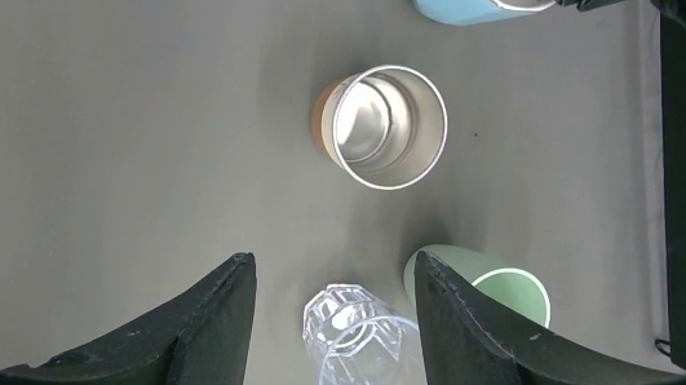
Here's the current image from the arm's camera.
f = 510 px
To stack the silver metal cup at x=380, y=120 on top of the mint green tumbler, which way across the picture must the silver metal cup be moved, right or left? Right
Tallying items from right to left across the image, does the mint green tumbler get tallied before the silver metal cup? Yes
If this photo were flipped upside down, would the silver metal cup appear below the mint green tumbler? Yes
